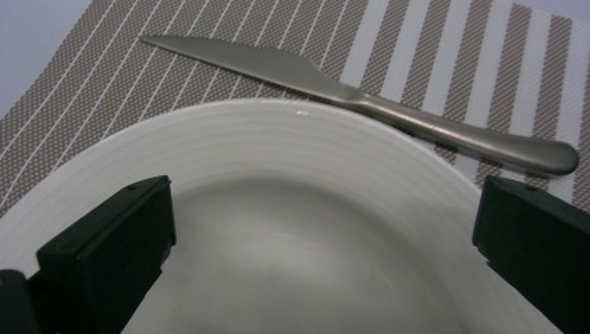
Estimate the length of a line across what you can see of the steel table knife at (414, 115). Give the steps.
Real span ≈ 21.9 cm
Endpoints: (167, 34), (575, 168)
Span in pixels = √((575 - 167)² + (168 - 34)²) = 429 px
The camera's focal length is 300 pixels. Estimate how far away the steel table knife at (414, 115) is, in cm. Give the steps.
Distance = focal length × real span / span in pixels = 300 × 21.9 / 429 = 15.3 cm
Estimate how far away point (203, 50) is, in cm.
16.3
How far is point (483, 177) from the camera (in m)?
0.145
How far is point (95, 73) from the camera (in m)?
0.159
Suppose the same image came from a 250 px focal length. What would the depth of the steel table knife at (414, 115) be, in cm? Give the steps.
Distance = focal length × real span / span in pixels = 250 × 21.9 / 429 = 12.8 cm
